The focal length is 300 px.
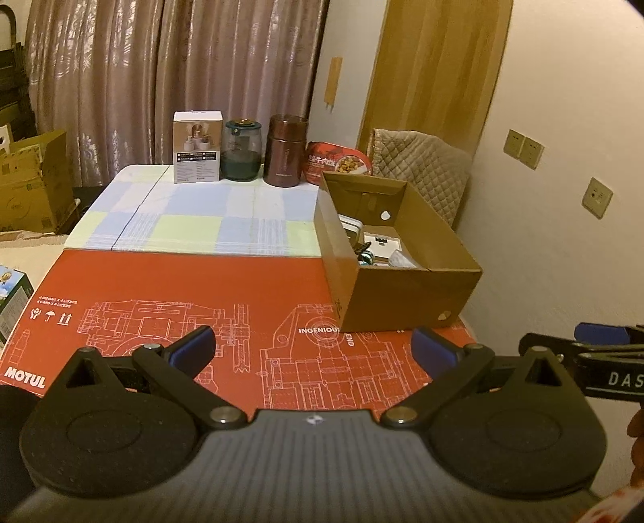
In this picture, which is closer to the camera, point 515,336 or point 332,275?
point 332,275

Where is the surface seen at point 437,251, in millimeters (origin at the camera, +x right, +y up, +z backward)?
(241, 9, -554)

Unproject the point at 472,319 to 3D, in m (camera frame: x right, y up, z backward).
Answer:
(0.638, -0.253, -1.075)

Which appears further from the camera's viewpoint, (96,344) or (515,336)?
(515,336)

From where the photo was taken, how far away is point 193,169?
763 mm

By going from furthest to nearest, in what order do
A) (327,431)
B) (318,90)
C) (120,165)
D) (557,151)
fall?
(120,165)
(318,90)
(557,151)
(327,431)

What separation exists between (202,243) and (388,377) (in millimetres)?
427

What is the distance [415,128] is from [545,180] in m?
0.484

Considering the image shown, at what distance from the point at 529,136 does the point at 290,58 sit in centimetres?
129.4

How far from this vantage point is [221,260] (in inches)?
21.70

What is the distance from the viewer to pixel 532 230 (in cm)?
80.2

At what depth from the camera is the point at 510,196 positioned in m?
0.889

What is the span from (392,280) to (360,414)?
35.3 centimetres

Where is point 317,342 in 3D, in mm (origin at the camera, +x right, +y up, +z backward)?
(5, -128, -434)

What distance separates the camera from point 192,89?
137.0 centimetres

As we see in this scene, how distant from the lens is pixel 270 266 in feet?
1.848

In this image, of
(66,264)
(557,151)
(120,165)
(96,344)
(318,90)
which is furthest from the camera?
(120,165)

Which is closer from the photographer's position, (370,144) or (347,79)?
(370,144)

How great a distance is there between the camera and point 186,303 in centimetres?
45.0

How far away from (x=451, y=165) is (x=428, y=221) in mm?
534

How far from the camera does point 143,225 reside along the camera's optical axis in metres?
0.593

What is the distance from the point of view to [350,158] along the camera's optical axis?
33.08 inches

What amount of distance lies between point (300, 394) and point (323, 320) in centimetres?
14.2
